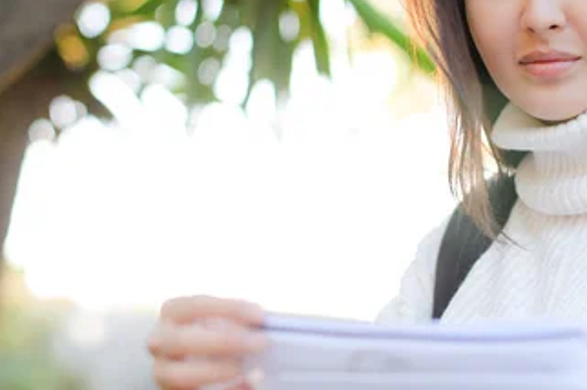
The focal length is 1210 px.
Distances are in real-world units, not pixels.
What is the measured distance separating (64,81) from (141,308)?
12934 millimetres

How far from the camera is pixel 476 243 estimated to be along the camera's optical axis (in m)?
1.37

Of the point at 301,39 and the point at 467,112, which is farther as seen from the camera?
the point at 301,39

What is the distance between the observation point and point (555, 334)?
2.38 ft

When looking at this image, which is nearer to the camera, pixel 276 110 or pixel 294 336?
pixel 294 336

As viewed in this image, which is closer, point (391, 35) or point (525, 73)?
point (525, 73)

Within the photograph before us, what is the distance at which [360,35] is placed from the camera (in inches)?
177

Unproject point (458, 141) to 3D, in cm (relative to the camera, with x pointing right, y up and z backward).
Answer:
(20, 7, -145)

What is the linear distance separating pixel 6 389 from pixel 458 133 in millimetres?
8004

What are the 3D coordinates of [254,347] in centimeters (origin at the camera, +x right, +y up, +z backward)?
(-3, -10, -83)

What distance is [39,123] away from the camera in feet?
13.7

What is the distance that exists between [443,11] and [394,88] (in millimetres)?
7514

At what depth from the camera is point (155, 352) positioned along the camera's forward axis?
918mm

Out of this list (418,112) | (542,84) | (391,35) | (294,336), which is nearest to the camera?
(294,336)

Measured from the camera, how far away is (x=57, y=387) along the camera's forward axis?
9.67 meters

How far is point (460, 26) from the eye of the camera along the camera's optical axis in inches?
55.4

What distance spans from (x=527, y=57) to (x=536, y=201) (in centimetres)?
16

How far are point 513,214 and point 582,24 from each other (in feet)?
0.86

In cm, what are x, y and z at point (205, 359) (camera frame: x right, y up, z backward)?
(-6, -12, -88)

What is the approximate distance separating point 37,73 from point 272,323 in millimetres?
3351

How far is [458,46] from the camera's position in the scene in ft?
4.62

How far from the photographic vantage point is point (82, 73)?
4.14 metres

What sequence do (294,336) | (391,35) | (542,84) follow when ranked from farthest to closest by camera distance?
1. (391,35)
2. (542,84)
3. (294,336)
